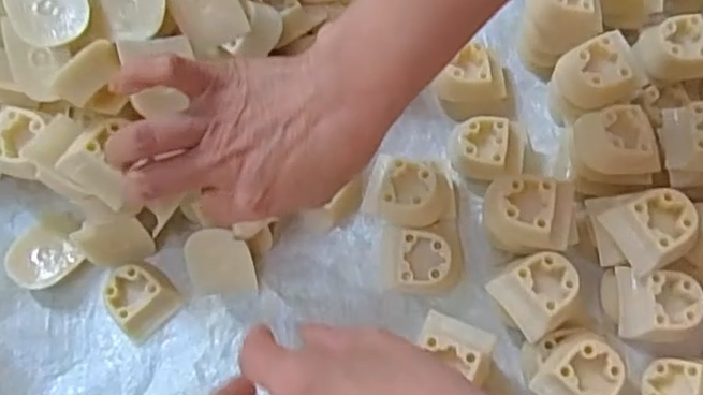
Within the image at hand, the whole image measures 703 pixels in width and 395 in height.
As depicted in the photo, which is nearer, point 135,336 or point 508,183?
point 508,183

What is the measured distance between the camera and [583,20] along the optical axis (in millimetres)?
392

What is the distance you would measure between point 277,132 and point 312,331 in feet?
0.310

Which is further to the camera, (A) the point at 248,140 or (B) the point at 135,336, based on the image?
(B) the point at 135,336

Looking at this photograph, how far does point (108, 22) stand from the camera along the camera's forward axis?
360 mm

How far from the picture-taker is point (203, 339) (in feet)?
1.287

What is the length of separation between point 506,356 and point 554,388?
1.70 inches

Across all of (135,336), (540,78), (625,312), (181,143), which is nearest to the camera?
(181,143)

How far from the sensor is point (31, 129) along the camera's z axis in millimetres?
368

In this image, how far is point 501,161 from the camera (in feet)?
1.280

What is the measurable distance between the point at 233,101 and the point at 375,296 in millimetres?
148

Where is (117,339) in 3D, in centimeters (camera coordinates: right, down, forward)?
(-13.9, 8.5, 39.8)

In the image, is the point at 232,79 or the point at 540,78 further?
the point at 540,78

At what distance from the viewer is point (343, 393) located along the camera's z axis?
25.0 cm

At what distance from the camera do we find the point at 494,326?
1.278 ft

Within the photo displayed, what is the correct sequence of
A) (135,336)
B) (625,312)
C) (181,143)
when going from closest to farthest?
(181,143), (625,312), (135,336)

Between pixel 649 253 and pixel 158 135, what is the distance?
0.251 meters

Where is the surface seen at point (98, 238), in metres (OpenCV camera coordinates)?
(-0.148, 0.024, 0.391)

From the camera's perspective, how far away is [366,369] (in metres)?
0.260

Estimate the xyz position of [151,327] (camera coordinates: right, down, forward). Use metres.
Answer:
(-0.118, 0.077, 0.396)

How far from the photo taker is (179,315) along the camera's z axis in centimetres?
40.0

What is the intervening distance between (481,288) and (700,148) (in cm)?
14.4

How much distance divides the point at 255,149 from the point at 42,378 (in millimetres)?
198
